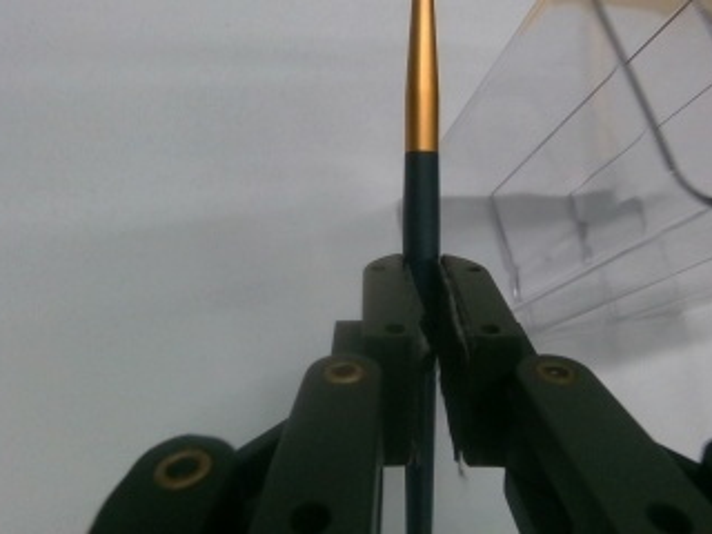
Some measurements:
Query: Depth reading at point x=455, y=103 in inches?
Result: The depth is 8.3 inches.
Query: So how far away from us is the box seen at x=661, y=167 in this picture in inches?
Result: I'd estimate 3.1 inches.
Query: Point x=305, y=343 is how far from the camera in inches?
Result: About 6.0 inches from the camera.
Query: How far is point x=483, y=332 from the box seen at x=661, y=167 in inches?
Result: Best guess: 1.6 inches.
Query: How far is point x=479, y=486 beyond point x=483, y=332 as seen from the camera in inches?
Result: By about 3.0 inches.
